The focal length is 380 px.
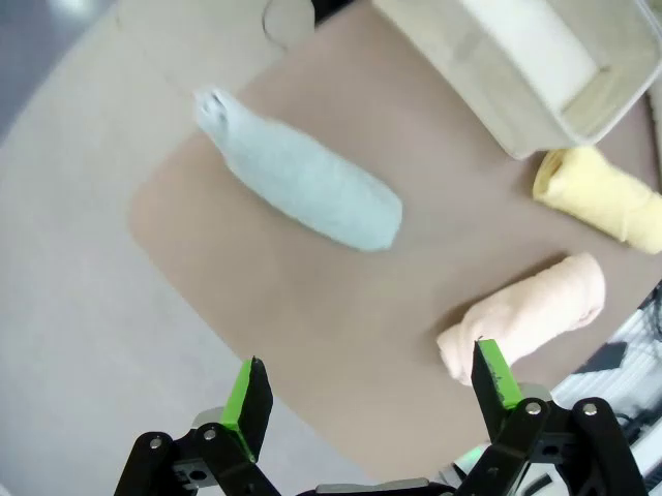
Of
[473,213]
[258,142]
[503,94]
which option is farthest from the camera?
[473,213]

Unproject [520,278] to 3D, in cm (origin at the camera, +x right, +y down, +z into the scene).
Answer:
(24.3, 3.4, 43.3)

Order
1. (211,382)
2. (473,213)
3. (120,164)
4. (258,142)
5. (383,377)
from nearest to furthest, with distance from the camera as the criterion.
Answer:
(258,142) < (473,213) < (383,377) < (120,164) < (211,382)

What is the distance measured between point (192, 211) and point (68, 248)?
4.308 ft

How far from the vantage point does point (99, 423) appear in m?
1.500

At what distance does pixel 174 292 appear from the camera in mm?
1360

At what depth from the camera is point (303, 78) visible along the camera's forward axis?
393 millimetres

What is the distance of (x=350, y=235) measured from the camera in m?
0.371

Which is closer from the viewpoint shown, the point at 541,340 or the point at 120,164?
the point at 541,340

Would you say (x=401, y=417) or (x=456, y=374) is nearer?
(x=456, y=374)

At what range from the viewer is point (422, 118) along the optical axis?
400mm

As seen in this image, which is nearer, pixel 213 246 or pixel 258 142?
pixel 258 142

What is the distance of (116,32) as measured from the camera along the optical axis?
3.837ft

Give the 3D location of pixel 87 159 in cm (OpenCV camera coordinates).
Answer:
(-97.7, -37.3, 126.1)

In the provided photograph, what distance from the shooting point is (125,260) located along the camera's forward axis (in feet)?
4.382

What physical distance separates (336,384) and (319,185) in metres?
0.280

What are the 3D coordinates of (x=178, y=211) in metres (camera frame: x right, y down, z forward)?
(-0.180, -0.048, 0.420)

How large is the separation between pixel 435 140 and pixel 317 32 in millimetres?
187

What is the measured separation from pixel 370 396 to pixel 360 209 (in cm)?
25.9

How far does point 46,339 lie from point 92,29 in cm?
144.5

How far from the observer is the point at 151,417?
1482mm

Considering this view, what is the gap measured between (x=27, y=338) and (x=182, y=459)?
2.025 metres

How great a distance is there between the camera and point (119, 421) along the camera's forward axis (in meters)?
1.492
